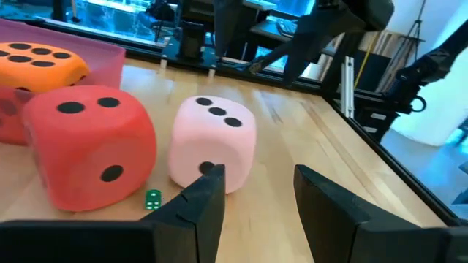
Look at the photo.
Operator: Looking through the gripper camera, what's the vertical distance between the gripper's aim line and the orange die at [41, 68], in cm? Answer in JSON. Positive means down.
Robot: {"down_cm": -3.8}
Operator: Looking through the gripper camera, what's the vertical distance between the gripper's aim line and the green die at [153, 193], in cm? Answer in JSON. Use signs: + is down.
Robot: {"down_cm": 7.4}
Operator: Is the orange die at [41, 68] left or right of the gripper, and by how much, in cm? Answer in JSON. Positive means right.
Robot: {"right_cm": -19.5}
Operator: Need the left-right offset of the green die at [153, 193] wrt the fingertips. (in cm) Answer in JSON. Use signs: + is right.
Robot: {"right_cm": -8.8}
